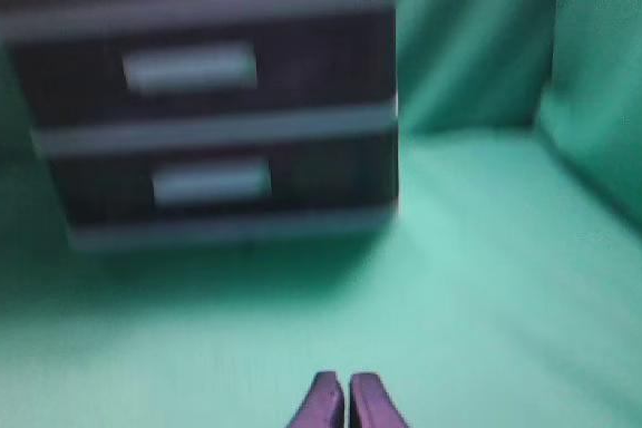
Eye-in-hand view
the white handle at (x=206, y=67) real width = 3.4 centimetres.
the white handle at (x=206, y=67) camera range = 45.0 centimetres.
the white handle at (x=206, y=67) length estimate = 11.3 centimetres.
